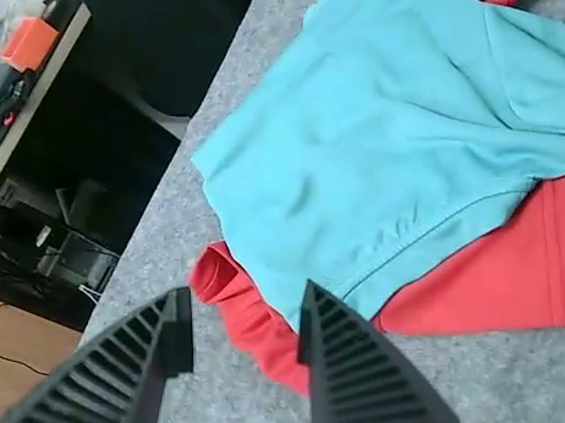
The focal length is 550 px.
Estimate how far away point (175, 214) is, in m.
0.526
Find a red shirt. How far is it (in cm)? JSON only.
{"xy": [494, 283], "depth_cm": 29.0}
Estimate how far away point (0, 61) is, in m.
1.172
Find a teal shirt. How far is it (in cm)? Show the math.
Location: (409, 135)
Endpoints: (227, 241), (547, 18)
Span in pixels = sqrt((547 - 227)^2 + (241 - 18)^2) = 390 px
True span ≈ 24.0 cm
Distance = focal length * true span / span in pixels = 550 * 24.0 / 390 = 33.8 cm
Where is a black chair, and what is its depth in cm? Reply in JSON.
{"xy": [153, 0], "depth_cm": 79.0}
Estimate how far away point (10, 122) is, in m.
1.011
